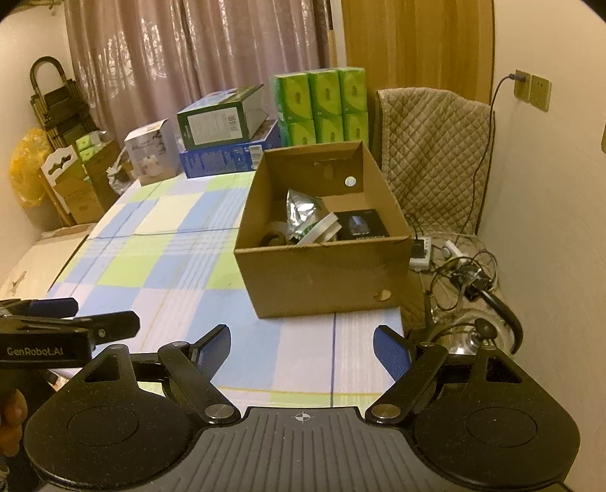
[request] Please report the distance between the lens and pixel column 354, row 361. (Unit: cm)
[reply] 32.9 cm
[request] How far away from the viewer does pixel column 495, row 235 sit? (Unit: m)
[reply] 0.799 m
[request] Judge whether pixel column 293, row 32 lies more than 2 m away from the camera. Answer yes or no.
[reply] no
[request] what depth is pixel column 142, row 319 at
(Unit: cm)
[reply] 40.9 cm
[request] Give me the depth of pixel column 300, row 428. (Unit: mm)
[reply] 52 mm
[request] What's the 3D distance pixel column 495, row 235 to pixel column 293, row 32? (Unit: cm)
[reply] 140.0 cm
